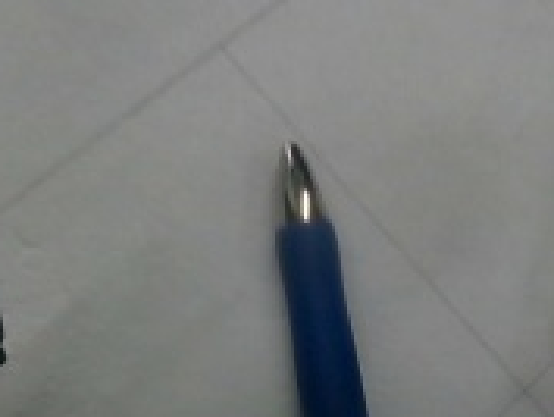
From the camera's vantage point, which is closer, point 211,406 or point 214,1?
point 211,406

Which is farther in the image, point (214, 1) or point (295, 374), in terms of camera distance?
point (214, 1)

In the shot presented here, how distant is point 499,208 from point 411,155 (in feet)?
0.069

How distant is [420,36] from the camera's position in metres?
0.148

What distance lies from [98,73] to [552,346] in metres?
0.106

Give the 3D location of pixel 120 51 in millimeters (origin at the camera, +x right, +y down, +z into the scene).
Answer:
(-31, -31, 140)

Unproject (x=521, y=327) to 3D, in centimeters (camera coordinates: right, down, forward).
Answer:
(4.9, 2.4, 13.4)

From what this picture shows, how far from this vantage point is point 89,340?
0.124 metres

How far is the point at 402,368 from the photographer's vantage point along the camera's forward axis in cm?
12.9

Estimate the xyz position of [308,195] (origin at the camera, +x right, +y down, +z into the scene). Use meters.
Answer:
(0.006, -0.002, 0.131)

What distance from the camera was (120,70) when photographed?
139 mm

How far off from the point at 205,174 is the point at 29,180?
33mm

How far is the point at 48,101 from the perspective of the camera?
5.35 inches

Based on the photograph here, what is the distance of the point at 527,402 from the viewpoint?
0.426ft

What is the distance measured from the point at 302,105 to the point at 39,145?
0.172ft

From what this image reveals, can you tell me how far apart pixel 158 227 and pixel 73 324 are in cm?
2.4

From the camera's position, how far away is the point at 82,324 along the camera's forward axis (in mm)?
125

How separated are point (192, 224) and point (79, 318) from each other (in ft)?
0.090

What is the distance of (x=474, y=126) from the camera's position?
0.473ft

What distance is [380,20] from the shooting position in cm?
14.8
